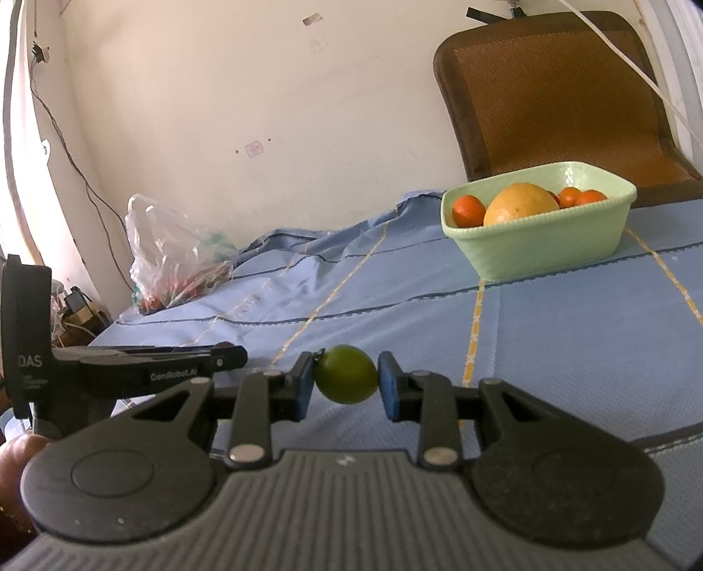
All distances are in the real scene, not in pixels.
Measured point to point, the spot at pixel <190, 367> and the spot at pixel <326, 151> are 443 mm apart.
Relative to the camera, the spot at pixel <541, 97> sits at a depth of 343 mm.
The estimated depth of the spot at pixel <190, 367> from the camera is 176 mm.
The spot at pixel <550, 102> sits 341 mm from the camera.
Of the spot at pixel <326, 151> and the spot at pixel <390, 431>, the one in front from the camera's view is the spot at pixel <390, 431>.
